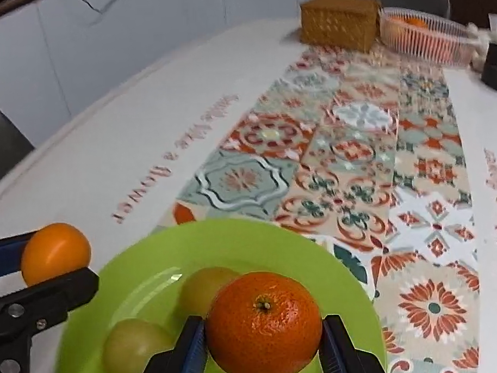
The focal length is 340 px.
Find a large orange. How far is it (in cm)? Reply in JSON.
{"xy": [262, 319], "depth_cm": 10.2}
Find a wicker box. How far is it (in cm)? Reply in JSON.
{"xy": [332, 19], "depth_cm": 58.7}
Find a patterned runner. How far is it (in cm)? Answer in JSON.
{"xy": [347, 154], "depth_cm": 36.0}
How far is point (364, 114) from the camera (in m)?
0.425
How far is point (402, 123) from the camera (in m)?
0.409
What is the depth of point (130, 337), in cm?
17.4
